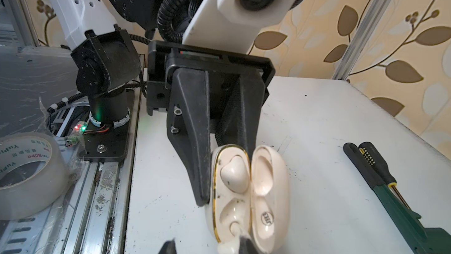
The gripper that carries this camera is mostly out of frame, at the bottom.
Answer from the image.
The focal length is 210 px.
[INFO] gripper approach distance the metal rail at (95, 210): 5.6 inches.
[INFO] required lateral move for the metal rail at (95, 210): Left.
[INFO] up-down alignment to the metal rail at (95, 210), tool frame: Down: 4.7 inches.
